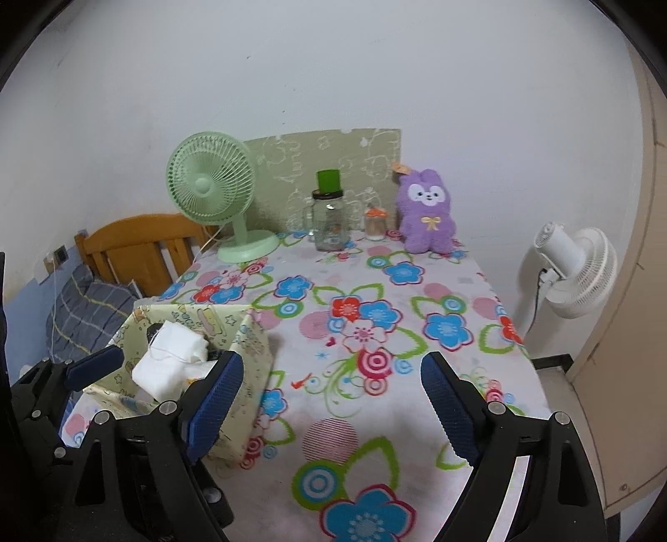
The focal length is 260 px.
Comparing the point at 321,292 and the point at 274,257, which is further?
the point at 274,257

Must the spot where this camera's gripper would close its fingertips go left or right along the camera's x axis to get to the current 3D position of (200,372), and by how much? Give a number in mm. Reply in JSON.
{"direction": "left", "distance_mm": 126}

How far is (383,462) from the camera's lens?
210 mm

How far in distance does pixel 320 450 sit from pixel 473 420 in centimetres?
21.5

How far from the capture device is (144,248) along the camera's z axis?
801mm

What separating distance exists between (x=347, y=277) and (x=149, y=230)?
767 millimetres

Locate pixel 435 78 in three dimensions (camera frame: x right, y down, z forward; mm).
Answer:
(261, -520, 446)

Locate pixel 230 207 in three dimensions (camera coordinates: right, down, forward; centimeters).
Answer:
(-21.7, -16.9, 50.4)

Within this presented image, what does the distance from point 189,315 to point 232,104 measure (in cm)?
60.0

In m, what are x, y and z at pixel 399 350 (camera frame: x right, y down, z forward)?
(0.093, 0.088, 0.336)

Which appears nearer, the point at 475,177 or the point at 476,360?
the point at 476,360

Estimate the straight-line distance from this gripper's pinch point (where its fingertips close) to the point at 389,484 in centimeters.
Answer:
17.3

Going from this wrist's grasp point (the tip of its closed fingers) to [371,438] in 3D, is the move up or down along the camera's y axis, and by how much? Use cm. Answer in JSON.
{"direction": "down", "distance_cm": 12.4}

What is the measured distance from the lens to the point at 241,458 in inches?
8.08

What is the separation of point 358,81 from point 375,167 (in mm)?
240

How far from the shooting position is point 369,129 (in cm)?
56.0

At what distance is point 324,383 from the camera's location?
301 millimetres

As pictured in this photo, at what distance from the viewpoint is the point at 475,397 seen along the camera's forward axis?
7.4cm

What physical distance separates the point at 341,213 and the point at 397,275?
0.632 feet

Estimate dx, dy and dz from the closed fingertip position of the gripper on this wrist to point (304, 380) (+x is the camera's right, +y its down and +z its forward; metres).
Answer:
(-0.036, 0.082, 0.179)

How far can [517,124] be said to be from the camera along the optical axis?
46.0 cm

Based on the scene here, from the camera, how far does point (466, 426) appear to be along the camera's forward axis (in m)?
0.066

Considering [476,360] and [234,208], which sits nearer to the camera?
[476,360]

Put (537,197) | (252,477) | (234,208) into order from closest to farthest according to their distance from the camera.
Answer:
1. (252,477)
2. (234,208)
3. (537,197)

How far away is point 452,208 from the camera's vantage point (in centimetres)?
63.7

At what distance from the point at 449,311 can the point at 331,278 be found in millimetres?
232

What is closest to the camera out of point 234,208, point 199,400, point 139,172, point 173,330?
point 199,400
